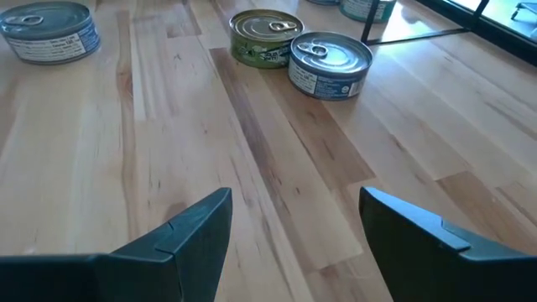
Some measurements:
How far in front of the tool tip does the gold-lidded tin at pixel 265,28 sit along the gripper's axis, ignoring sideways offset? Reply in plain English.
Measured along the approach axis, the fingertips are short of the gold-lidded tin at pixel 265,28 by 243 mm.
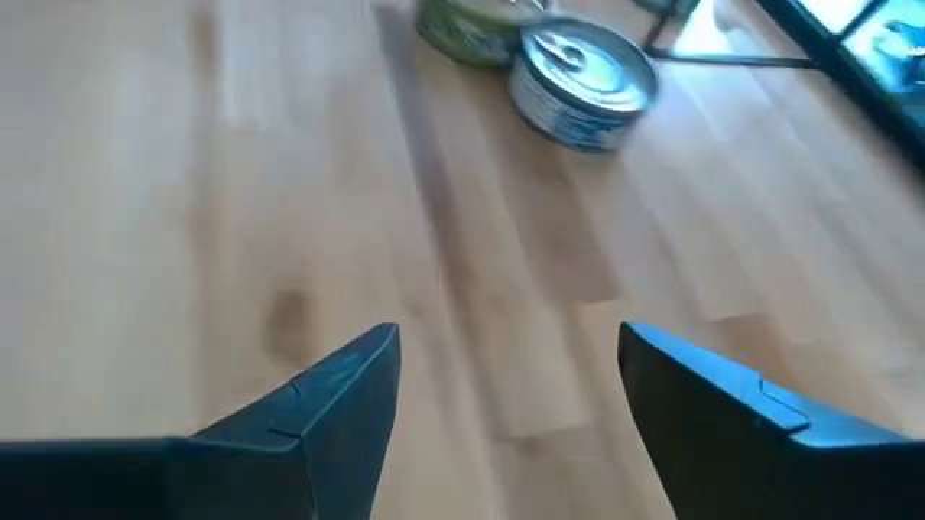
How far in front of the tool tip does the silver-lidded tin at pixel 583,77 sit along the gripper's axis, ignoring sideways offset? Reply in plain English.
Measured along the approach axis, the fingertips are short of the silver-lidded tin at pixel 583,77 by 190 mm.
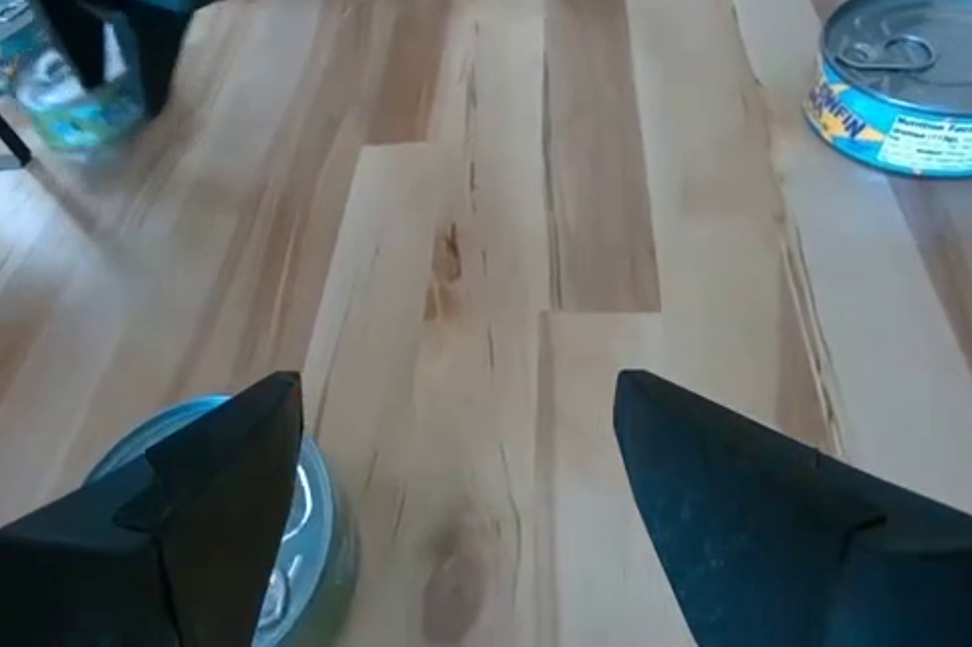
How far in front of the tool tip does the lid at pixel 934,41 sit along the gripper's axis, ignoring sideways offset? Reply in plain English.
Measured along the approach axis, the fingertips are short of the lid at pixel 934,41 by 171 mm.
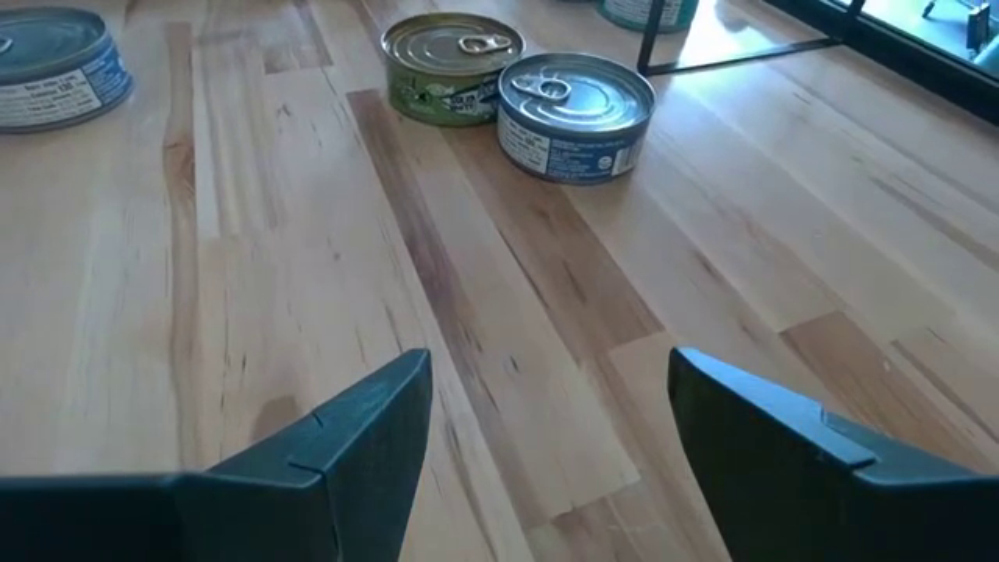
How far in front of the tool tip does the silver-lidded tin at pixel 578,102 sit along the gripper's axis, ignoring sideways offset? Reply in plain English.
Measured along the approach axis, the fingertips are short of the silver-lidded tin at pixel 578,102 by 193 mm.
